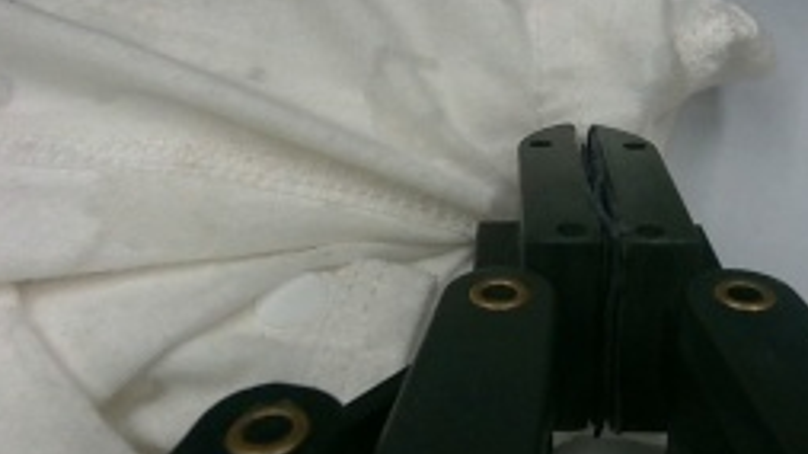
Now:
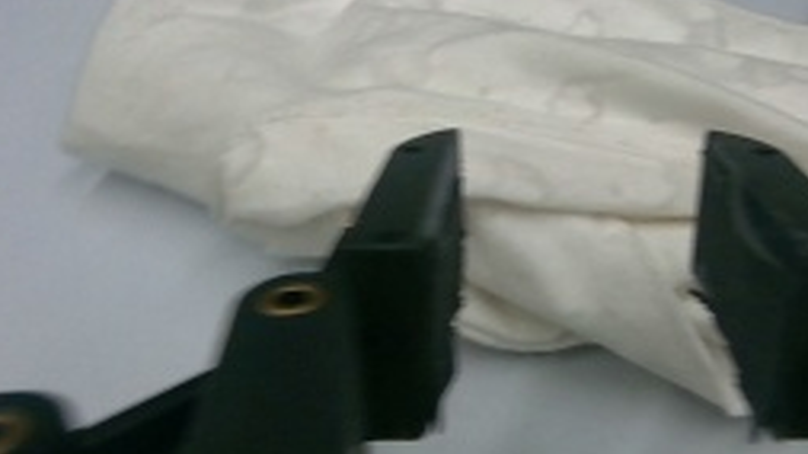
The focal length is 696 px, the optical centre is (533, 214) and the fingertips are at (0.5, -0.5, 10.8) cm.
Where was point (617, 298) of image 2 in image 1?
out of view
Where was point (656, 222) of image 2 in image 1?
[78, 281]
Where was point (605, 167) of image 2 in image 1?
out of view
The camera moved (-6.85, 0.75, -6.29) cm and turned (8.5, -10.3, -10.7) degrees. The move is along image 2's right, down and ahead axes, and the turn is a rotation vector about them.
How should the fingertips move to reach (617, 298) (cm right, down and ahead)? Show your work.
Same point in image 1: out of view, so can't triangulate
Depth ~ 14.7 cm
Right of the camera = (x - centre x) * depth / focal length = (617 - 533) * 14.7 / 696 = 1.8 cm
Down from the camera = (y - centre y) * depth / focal length = (298 - 214) * 14.7 / 696 = 1.8 cm
Offset = (right, down, depth) - fingertips = (1.8, 1.8, 14.7) - (0.5, -0.5, 10.8) = (1.3, 2.3, 3.9) cm
Between the fingers? no
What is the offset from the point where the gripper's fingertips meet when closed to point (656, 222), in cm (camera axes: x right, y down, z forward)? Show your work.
Same point in image 1: (78, 281)
Lens distortion: small
Corrected for the turn = (78, 281) rotated by (-8.5, 10.3, 10.7) degrees = (220, 307)
Shift in x = 220 - 656 = -436 px
Pixels from centre = 220 - 533 = -313 px
Depth = (focal length * move right - pixels from centre * move ahead) / shift = (696 * (-6.85) - (-313) * (-6.29)) / (-436) = (-4767.6 - 1968.77) / (-436) = -6736.37 / (-436) = 15.5 cm
Right of the camera = (x - centre x) * depth / focal length = (656 - 533) * 15.5 / 696 = 2.7 cm
Down from the camera = (y - centre y) * depth / focal length = (222 - 214) * 15.5 / 696 = 0.2 cm
Offset = (right, down, depth) - fingertips = (2.7, 0.2, 15.5) - (0.5, -0.5, 10.8) = (2.2, 0.7, 4.7) cm
Between the fingers? no
